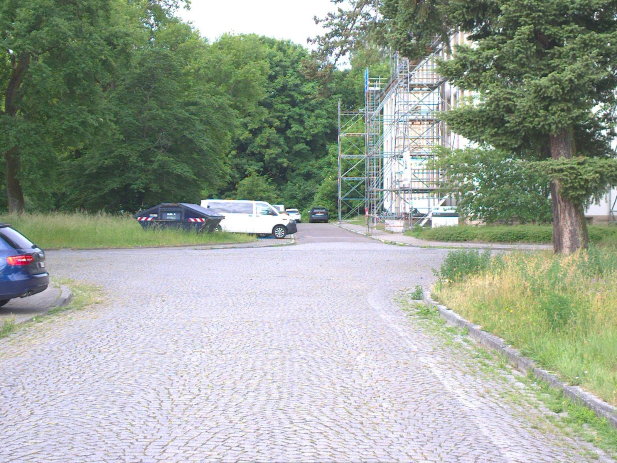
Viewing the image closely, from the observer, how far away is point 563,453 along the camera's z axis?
8.96 metres

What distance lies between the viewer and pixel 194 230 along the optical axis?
54.7m

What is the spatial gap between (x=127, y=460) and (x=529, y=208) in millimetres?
48996

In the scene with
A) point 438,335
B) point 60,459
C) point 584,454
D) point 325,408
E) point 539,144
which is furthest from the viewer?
point 539,144

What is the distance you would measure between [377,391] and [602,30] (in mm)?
17670

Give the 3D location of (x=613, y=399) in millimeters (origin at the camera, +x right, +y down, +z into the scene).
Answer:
(2399, 1314, 10423)

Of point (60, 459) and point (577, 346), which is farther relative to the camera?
point (577, 346)

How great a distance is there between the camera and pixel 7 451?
8185 millimetres

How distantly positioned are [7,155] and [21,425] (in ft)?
200

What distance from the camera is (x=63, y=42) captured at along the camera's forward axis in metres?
67.6

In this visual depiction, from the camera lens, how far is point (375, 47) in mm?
30227

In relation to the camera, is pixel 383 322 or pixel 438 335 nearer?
pixel 438 335

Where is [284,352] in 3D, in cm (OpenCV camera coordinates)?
(-27, 131, 1443)

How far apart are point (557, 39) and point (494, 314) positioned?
35.7 ft

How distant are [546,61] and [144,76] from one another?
152 ft

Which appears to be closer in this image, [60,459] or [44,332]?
[60,459]

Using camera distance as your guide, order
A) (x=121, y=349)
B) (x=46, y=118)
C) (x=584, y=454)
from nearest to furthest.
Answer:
(x=584, y=454)
(x=121, y=349)
(x=46, y=118)

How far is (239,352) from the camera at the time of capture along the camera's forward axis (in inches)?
569

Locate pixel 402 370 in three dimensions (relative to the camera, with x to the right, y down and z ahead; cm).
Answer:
(93, 137, 1314)

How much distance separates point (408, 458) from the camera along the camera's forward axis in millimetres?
8425

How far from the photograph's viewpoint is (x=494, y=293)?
20669mm

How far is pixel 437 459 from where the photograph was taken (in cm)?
841

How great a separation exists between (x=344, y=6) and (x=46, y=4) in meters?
38.1
